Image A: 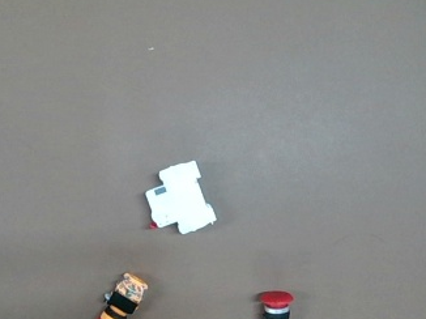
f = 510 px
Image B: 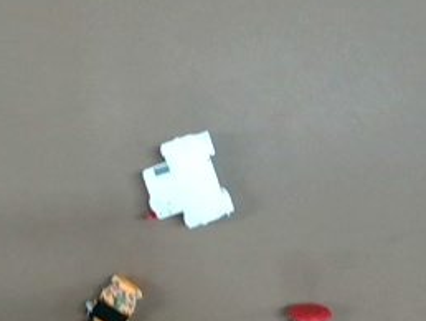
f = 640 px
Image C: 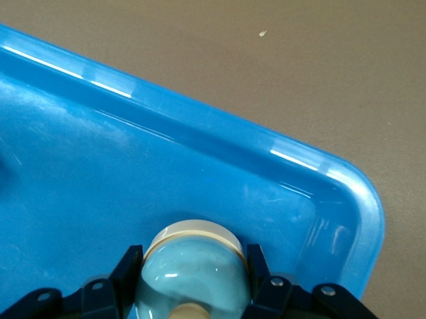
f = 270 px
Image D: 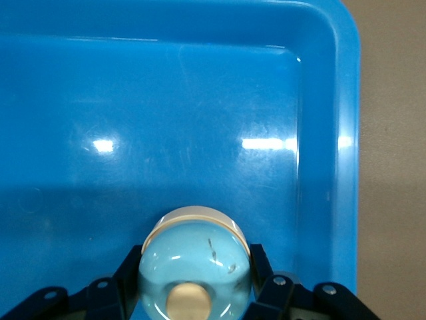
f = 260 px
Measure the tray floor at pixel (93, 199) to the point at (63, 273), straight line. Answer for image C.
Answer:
roughly 0.05 metres
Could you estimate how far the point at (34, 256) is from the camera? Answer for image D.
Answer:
roughly 0.16 metres
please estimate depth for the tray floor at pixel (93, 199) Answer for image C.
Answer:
roughly 0.17 metres
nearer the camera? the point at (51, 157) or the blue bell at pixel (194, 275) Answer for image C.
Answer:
the blue bell at pixel (194, 275)
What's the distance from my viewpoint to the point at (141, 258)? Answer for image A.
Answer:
roughly 0.60 metres
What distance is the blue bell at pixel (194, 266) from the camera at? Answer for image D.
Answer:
roughly 0.12 metres
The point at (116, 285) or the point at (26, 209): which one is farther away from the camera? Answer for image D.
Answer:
the point at (26, 209)
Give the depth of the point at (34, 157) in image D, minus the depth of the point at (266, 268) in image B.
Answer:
-0.43 metres
